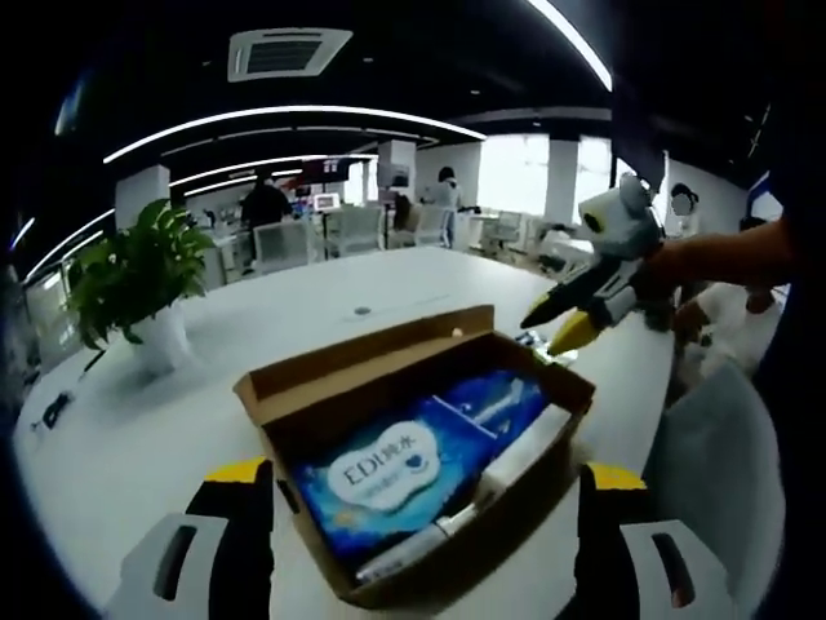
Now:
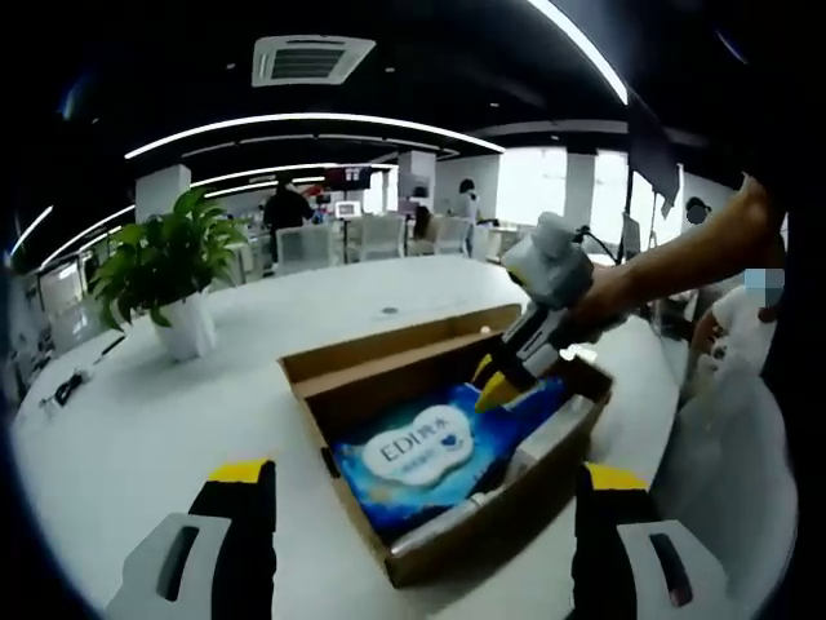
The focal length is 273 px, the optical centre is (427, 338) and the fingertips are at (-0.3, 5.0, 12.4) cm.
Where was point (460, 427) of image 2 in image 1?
[427, 446]
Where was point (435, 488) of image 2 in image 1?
[399, 513]
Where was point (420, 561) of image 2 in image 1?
[380, 590]
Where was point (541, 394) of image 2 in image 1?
[514, 406]
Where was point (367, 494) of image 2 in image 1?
[330, 518]
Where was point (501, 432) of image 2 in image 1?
[470, 449]
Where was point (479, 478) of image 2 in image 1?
[445, 501]
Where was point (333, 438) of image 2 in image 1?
[297, 460]
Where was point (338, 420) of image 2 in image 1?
[300, 443]
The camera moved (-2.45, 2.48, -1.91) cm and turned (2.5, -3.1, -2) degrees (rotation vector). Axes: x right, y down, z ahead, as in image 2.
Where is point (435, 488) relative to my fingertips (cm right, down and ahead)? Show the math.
Match in image 1: (399, 513)
Lens distortion: too large to triangulate
Depth by eye ~ 20.4 cm
Right of the camera ~ 0.7 cm
Down from the camera ~ 12.6 cm
From the fingertips = (right, down, depth) - fingertips = (0.7, 12.6, 20.4) - (-0.3, 5.0, 12.4) = (1.0, 7.6, 8.0) cm
Would closing now pinch that exact spot? no
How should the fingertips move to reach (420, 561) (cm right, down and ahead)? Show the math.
Match in image 1: (380, 590)
Lens distortion: too large to triangulate
Depth by eye ~ 13.3 cm
Right of the camera ~ -0.5 cm
Down from the camera ~ 14.4 cm
From the fingertips = (right, down, depth) - fingertips = (-0.5, 14.4, 13.3) - (-0.3, 5.0, 12.4) = (-0.2, 9.4, 0.9) cm
Would closing now pinch that exact spot? no
